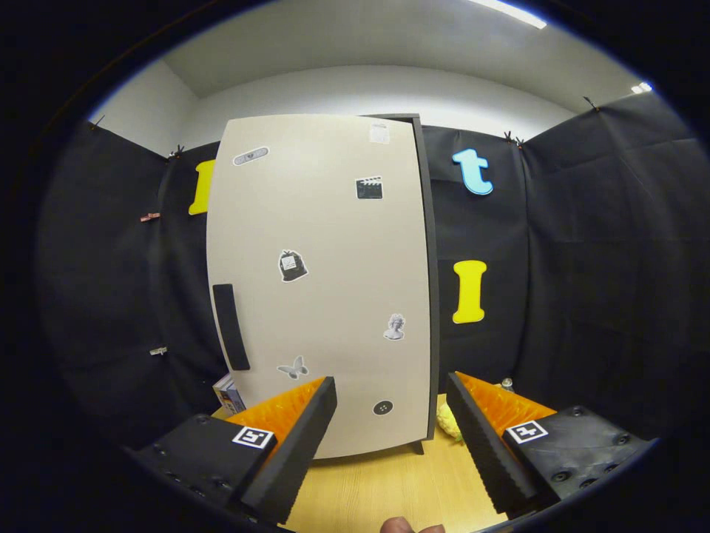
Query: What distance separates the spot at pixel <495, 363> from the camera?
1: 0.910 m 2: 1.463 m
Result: 1: 0.910 m
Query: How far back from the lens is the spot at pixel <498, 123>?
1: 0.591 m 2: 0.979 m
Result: 2: 0.979 m
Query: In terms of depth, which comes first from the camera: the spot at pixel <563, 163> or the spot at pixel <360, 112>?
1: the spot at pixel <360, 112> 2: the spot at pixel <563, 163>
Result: 2: the spot at pixel <563, 163>
